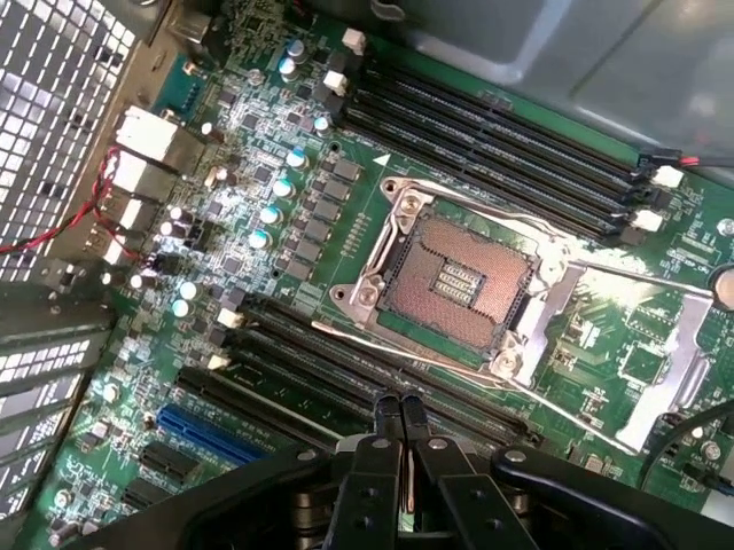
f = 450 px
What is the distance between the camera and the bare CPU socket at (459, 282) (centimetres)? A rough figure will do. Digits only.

21

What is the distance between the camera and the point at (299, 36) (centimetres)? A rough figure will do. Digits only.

22

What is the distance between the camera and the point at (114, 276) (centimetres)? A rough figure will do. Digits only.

21

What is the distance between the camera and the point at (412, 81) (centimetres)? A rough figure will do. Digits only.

21

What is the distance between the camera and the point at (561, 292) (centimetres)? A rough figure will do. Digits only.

19

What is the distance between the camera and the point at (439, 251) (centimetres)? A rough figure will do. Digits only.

21

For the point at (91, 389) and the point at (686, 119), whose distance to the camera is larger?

point at (91, 389)

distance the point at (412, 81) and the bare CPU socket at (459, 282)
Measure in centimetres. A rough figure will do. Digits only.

10

